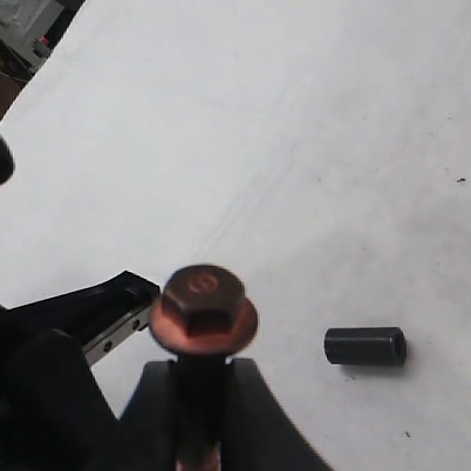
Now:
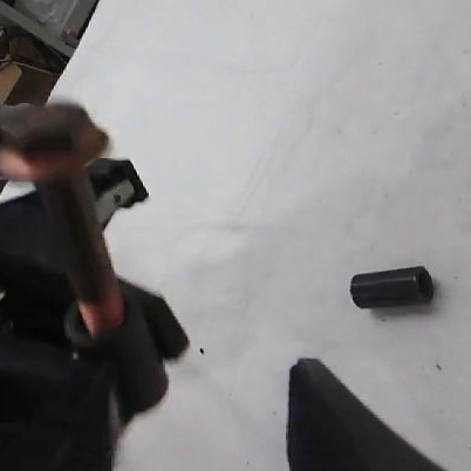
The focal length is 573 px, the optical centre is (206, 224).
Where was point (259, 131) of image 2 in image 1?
[235, 169]
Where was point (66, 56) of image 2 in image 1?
[27, 62]
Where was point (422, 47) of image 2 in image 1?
[407, 107]
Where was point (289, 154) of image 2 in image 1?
[265, 195]
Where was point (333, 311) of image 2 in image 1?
[301, 363]
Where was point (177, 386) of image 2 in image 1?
hidden
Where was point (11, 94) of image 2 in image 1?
out of view
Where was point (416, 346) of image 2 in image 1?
[385, 409]
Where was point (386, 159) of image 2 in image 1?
[364, 214]
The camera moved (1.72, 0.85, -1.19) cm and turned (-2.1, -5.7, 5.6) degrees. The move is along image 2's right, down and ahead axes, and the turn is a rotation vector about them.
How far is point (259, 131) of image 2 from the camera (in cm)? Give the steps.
In image 1: (235, 169)
Lens distortion: small
Without the rotation = (235, 169) rotated by (2.1, 5.7, -5.6) degrees = (286, 142)
Disparity in x = 286 - 259 = 27 px
Pixels from centre = 286 - 206 = 80 px
Depth = (focal length * move right - pixels from centre * move ahead) / disparity = (573 * 1.72 - 80 * (-1.19)) / 27 = (985.56 - (-95.2)) / 27 = 1080.76 / 27 = 40.0 cm
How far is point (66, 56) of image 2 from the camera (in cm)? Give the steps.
In image 1: (27, 62)
Lens distortion: small
Without the rotation = (27, 62) rotated by (2.1, 5.7, -5.6) degrees = (71, 59)
Disparity in x = 71 - 66 = 5 px, too small to triangulate
Depth by eye ~ 171.5 cm
